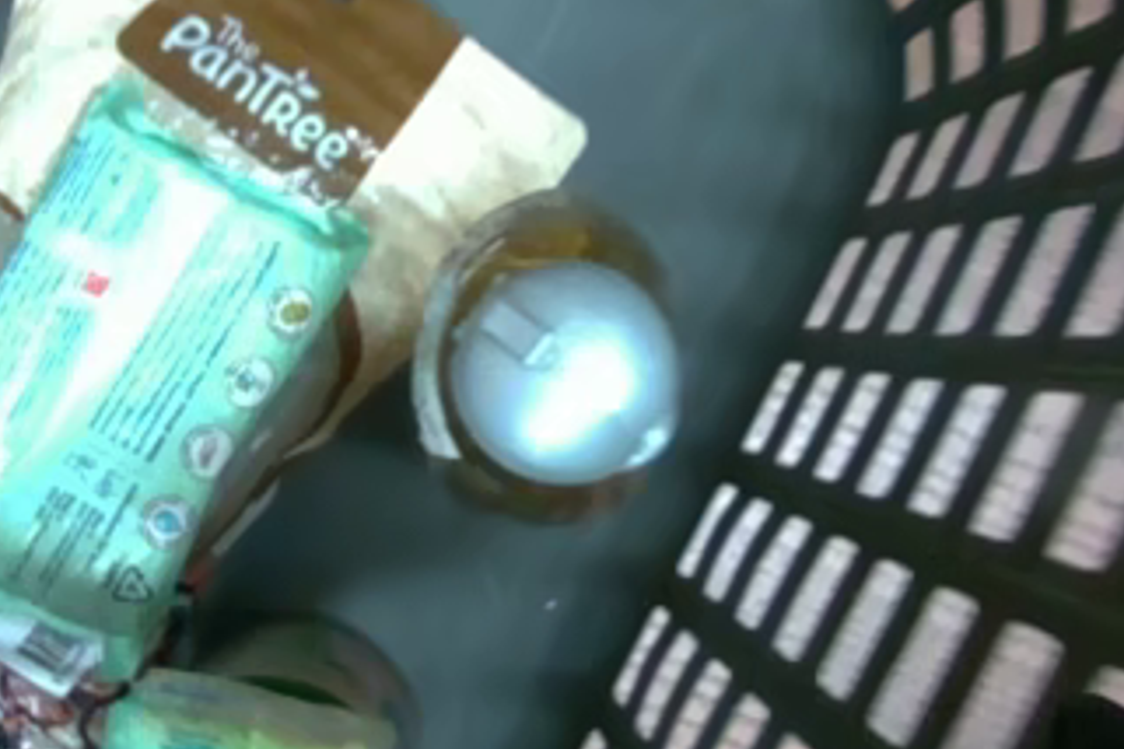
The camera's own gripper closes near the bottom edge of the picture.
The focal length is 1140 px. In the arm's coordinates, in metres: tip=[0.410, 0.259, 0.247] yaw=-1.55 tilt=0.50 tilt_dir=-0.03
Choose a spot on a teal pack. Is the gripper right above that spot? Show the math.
Teal pack: pixel (33, 484)
Where the gripper would land: (455, 501)
Gap right in the image ≈ -0.098 m
Gap up in the image ≈ 0.008 m
Image right, in the arm's axes = (cos(yaw), sin(yaw)) = (cos(-1.55), sin(-1.55)) = (0.021, -1.000)
Image up, in the arm's axes = (-sin(yaw), cos(yaw)) = (1.000, 0.021)
Move = gap right × image right + gap up × image up = -0.098 × (0.021, -1.000) + 0.008 × (1.000, 0.021) = (0.006, 0.098) m
Target = tip + move = (0.410, 0.259) + (0.006, 0.098) = (0.416, 0.357) m
Distance to move = √(0.006² + 0.098²) = 0.098 m
Lined up (within 0.02 m)? 0.098 ≥ 0.02, so no
